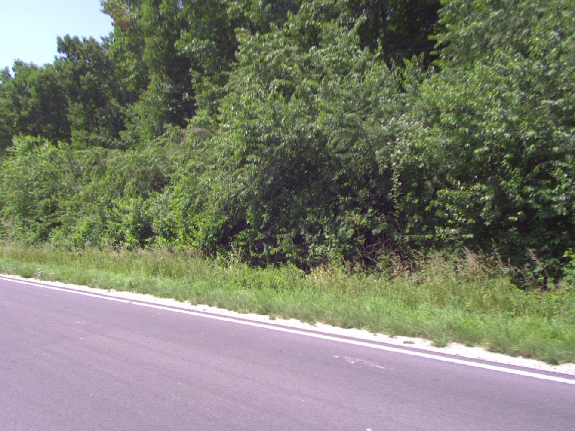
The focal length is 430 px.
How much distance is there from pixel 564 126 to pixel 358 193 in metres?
4.74

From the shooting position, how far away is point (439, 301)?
728cm

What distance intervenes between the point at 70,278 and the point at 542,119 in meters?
12.2

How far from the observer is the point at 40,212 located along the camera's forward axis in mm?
22935

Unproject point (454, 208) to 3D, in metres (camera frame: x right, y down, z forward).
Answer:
(3.61, -0.14, 9.88)

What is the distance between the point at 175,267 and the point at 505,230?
7967 mm

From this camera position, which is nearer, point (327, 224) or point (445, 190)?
point (445, 190)

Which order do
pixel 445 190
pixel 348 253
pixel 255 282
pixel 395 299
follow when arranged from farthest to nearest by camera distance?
pixel 348 253 → pixel 445 190 → pixel 255 282 → pixel 395 299

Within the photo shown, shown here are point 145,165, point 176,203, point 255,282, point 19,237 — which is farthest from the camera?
point 19,237

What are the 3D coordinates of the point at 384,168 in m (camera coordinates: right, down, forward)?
(2.34, -1.13, 10.92)

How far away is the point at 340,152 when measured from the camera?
44.9 feet

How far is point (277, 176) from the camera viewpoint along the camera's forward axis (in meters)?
12.6

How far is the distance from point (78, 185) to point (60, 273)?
560 inches

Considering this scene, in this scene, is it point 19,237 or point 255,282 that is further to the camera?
point 19,237

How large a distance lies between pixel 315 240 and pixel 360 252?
121 inches

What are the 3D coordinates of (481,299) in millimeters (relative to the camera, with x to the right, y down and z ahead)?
(3046, 1307, 7206)

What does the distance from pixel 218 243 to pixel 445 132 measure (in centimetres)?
754

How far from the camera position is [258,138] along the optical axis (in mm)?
11608

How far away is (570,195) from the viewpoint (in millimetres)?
8925

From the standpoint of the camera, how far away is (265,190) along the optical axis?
504 inches

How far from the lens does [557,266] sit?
9.27 metres

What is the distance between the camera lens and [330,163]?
1264 cm
